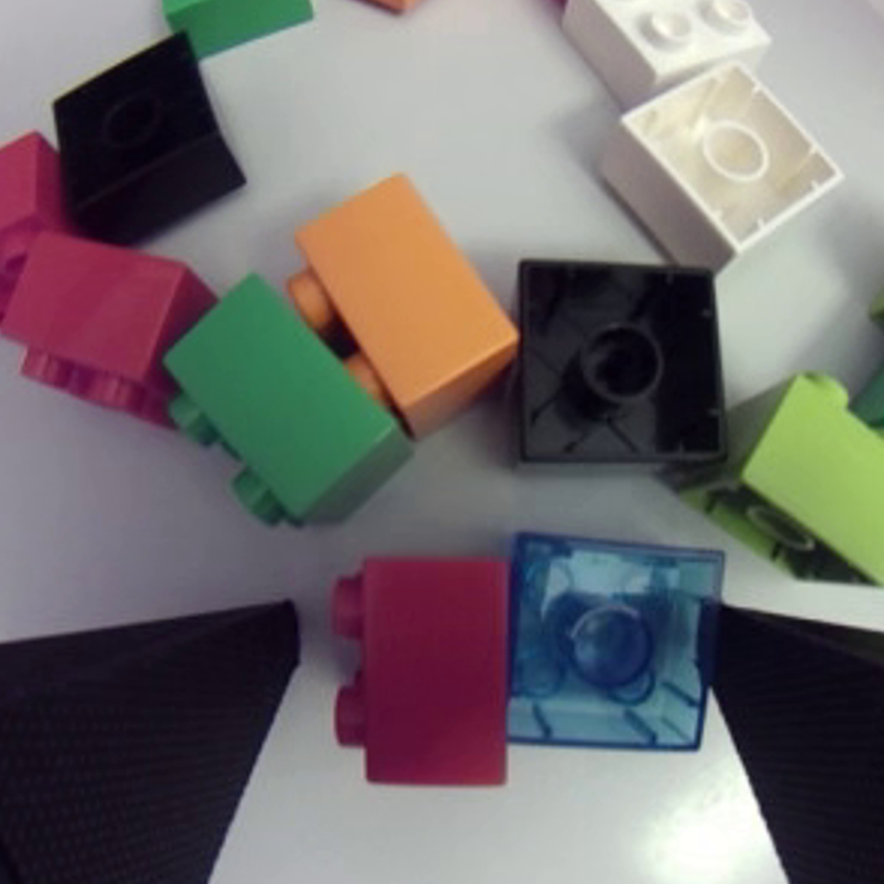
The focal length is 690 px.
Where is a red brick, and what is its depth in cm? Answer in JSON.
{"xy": [431, 669], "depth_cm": 8.6}
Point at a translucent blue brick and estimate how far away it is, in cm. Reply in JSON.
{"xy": [620, 638], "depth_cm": 9.5}
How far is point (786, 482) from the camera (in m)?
0.092
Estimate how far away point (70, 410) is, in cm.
11.7
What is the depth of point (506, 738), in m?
0.086
